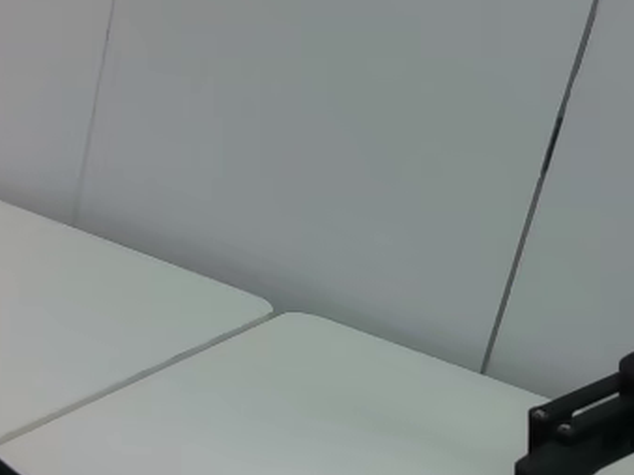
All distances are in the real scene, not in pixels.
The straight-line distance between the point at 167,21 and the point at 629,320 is 15.9 inches.
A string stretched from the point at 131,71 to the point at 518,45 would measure 11.8 inches.
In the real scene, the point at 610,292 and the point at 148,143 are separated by 14.5 inches, point to point.
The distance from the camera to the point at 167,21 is 34.2 inches.
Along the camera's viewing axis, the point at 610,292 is 31.3 inches out.
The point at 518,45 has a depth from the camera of 30.8 inches.
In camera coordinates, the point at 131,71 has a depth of 34.9 inches.
